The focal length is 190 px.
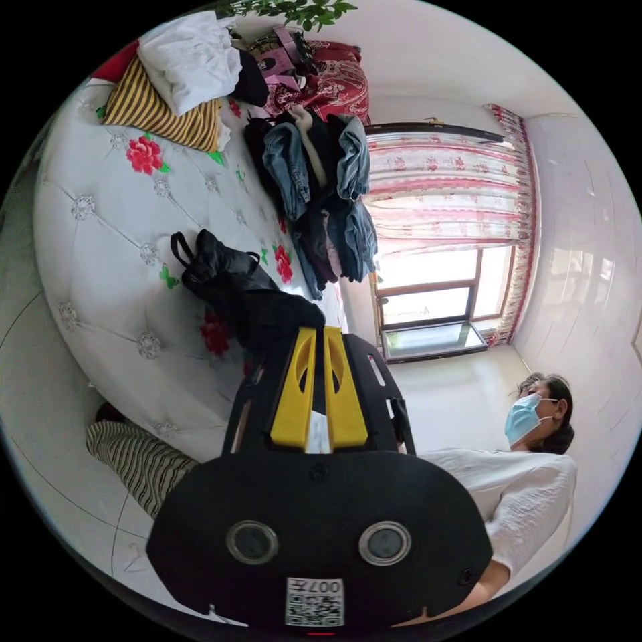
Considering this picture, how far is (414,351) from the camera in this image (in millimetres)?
2817

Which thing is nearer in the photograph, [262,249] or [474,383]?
[262,249]

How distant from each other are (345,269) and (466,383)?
2.458 meters

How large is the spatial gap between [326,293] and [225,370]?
115.2cm

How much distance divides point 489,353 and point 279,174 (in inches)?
136.36

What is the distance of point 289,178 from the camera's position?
0.541 meters

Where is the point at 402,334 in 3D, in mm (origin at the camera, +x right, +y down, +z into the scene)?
(1335, 147, 2982)

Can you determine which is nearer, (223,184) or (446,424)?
(223,184)

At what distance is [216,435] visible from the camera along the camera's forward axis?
0.278 meters

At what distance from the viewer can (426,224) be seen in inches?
68.28

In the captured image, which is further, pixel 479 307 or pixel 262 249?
pixel 479 307

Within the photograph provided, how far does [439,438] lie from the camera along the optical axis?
5.595 ft

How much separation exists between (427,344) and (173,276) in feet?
10.623

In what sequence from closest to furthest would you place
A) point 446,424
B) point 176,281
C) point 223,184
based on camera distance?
1. point 176,281
2. point 223,184
3. point 446,424

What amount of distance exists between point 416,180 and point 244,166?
5.632 ft

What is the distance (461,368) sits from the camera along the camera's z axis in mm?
2314

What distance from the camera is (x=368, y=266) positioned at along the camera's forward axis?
3.037 feet

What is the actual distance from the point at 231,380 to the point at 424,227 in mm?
2282

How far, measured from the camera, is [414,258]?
2.194 metres

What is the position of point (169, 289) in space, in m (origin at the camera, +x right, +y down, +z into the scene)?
(-0.241, -0.055, 0.233)

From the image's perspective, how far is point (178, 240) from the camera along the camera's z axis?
250mm

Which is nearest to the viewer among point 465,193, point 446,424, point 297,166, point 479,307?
point 297,166

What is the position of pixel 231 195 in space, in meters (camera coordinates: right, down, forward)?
(-0.244, -0.342, 0.393)
